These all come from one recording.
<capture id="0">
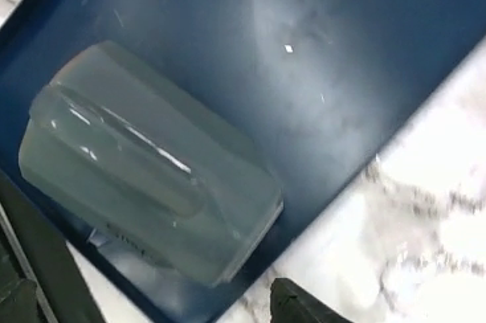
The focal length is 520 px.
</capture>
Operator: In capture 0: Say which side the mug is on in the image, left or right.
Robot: left
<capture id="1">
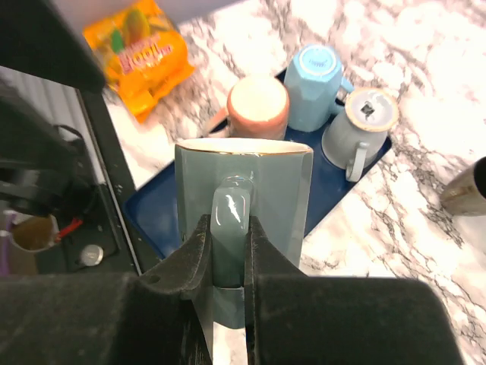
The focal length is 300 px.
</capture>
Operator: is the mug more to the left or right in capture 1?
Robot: right
